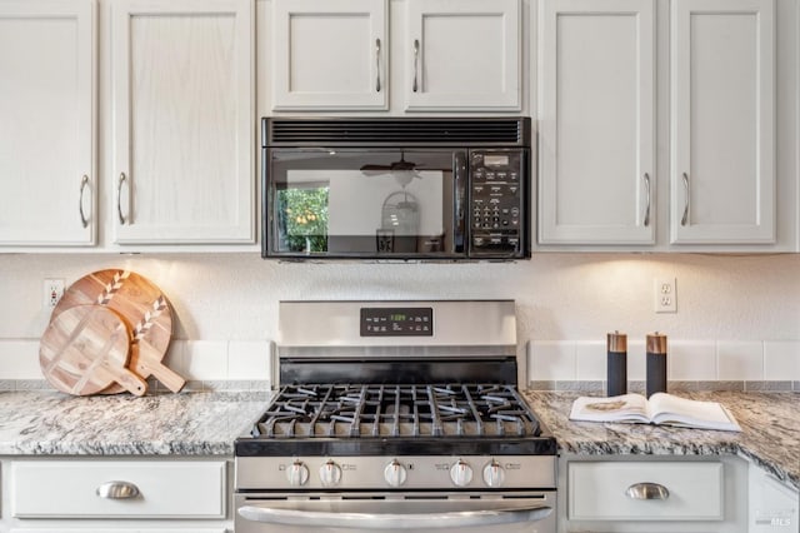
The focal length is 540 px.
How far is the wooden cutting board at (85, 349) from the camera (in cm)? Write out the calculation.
Endpoints: (51, 317), (144, 393)
True span ≈ 38.9 cm
Span in pixels = √((144 − 51)² + (393 − 317)²) = 120 px
Distance from the camera = focal length × true span ÷ span in pixels = 540 × 38.9 ÷ 120 = 175.1 cm
